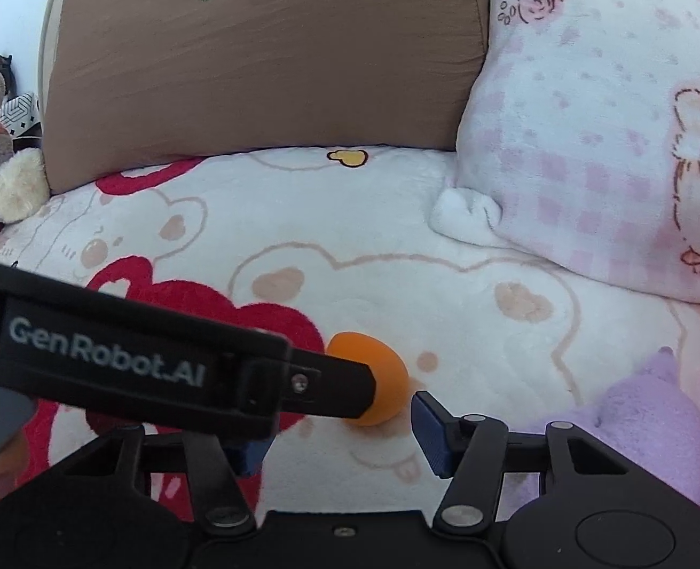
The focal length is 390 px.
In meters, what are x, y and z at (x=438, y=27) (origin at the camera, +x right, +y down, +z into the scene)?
(0.069, -0.203, 0.260)

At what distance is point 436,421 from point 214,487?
0.221ft

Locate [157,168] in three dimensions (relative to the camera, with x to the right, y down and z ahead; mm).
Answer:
(-226, -141, 419)

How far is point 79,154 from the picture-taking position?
1.399 feet

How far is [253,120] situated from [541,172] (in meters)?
0.271

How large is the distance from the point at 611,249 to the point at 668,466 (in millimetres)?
141

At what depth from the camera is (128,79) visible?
359 mm

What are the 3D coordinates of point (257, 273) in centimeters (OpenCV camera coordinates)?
(-6.4, -0.8, 27.0)

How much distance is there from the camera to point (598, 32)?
181 millimetres

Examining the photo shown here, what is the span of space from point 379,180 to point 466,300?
0.136 meters

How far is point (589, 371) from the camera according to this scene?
179 millimetres

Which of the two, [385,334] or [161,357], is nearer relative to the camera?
[161,357]

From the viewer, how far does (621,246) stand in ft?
0.666

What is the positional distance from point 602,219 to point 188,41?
38.6 cm

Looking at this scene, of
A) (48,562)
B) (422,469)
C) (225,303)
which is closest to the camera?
(48,562)

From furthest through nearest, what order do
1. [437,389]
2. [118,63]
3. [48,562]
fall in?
[118,63] > [437,389] > [48,562]

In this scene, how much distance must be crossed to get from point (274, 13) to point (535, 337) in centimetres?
32.1

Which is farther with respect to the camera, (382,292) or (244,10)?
(244,10)

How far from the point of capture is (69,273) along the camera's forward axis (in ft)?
1.071

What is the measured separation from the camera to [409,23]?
0.264m

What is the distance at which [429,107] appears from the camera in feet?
1.010

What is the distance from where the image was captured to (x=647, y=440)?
117mm

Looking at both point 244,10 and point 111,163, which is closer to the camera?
point 244,10
